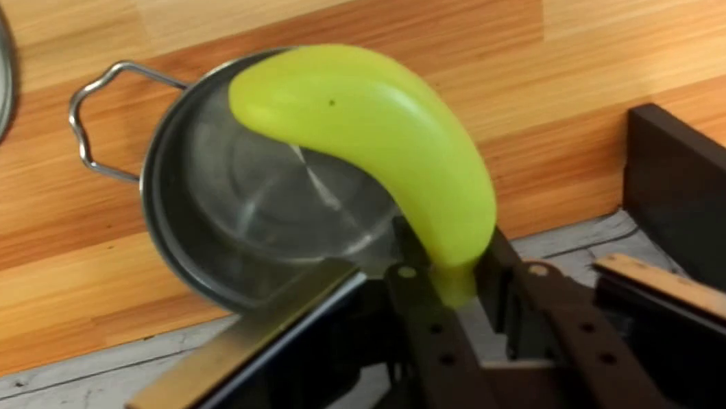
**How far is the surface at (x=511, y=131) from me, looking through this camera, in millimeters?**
It's roughly 188 mm from the lens.

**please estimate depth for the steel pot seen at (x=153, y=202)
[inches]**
Roughly 6.3 in.

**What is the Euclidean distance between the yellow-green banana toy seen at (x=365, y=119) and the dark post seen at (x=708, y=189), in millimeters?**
I get 112 mm.

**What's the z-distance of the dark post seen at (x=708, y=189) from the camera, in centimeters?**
I'd say 15.3 cm.

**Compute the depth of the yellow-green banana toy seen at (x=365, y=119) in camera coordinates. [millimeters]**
Roughly 119 mm from the viewpoint.

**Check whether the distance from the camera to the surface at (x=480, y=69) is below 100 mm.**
No

